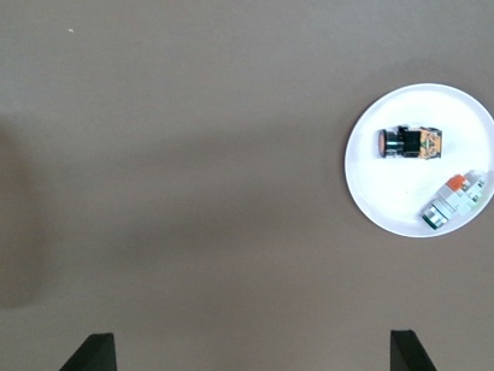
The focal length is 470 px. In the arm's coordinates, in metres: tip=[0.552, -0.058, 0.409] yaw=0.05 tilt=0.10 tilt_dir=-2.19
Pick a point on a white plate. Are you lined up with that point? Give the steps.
White plate: at (392, 189)
Going straight down, the gripper lands at: (293, 152)
Gap right in the image ≈ 0.121 m
Gap up in the image ≈ -0.046 m
Image right, in the arm's axes = (cos(yaw), sin(yaw)) = (cos(0.05), sin(0.05)) = (0.999, 0.050)
Image up, in the arm's axes = (-sin(yaw), cos(yaw)) = (-0.050, 0.999)
Move = gap right · image right + gap up · image up = 0.121 · (0.999, 0.050) + (-0.046) · (-0.050, 0.999) = (0.123, -0.040) m
New position = tip + move = (0.552, -0.058) + (0.123, -0.040) = (0.675, -0.098) m
Distance to move = √(0.123² + (-0.040)²) = 0.129 m
Lined up (within 0.02 m)? 0.129 ≥ 0.02, so no
